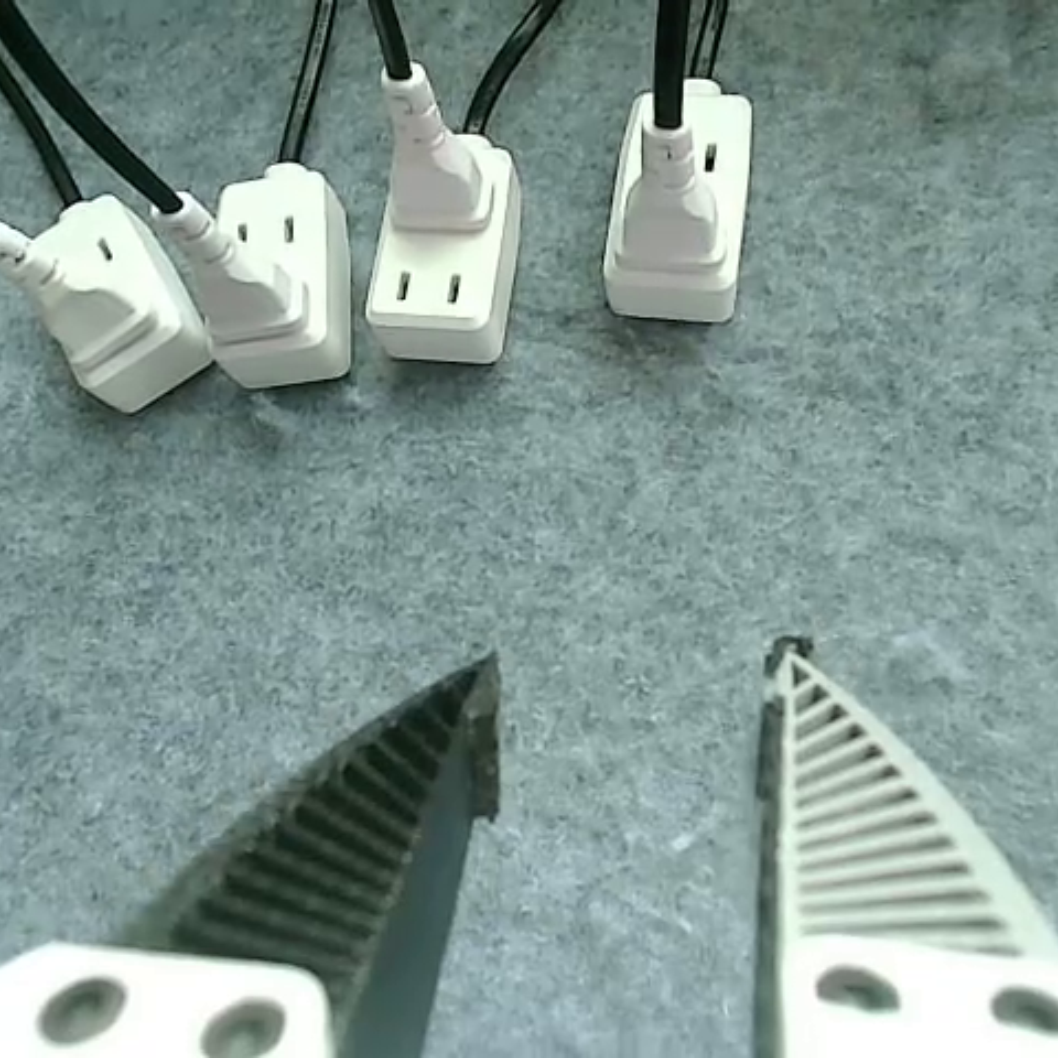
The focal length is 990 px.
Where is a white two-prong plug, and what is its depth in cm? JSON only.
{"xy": [684, 177], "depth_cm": 19.1}
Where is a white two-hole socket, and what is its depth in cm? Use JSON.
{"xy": [444, 285], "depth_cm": 22.4}
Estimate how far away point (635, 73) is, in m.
0.251
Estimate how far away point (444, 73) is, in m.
0.262
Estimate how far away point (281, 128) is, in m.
0.267
